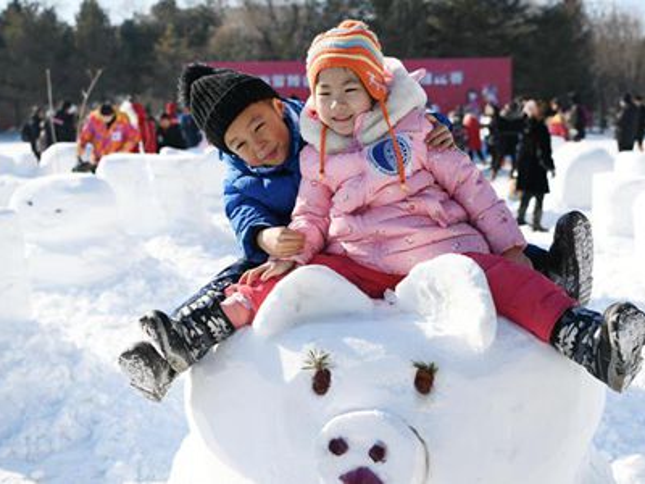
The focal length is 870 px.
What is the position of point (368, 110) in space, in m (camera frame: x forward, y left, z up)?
(2.55, -0.13, 0.38)

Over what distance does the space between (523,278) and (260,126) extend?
38.3 inches

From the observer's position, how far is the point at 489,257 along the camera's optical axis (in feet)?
7.88

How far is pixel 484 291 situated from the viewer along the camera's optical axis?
2175 mm

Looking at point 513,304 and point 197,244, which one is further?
point 197,244

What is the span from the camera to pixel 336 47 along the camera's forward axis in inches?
96.7

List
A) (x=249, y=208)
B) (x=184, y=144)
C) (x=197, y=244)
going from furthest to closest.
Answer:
(x=184, y=144) → (x=197, y=244) → (x=249, y=208)

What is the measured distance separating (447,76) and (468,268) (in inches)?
960

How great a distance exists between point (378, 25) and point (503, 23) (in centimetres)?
538

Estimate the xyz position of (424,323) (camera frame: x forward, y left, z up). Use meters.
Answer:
(2.27, -0.27, -0.21)

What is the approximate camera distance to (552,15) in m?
38.1

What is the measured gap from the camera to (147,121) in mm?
14176

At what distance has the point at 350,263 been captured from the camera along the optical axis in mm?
2548

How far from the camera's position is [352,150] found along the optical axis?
8.45 feet

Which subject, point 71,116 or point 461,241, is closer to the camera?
point 461,241

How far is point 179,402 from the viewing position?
17.0 ft

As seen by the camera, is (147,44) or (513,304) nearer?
(513,304)

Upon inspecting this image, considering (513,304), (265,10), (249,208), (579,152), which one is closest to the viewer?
(513,304)

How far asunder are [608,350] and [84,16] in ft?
146

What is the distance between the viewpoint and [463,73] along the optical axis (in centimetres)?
2590

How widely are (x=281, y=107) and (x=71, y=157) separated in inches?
402

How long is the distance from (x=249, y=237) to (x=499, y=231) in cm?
78

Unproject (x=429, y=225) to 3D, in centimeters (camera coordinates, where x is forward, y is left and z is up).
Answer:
(257, -32, 5)
